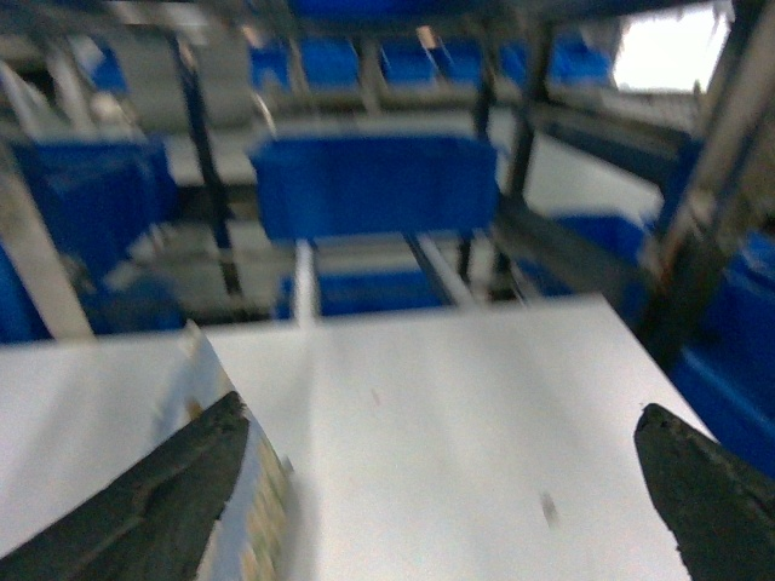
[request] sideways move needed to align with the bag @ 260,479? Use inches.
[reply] left 3.8 inches
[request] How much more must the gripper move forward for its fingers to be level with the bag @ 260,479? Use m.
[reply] 0.127 meters
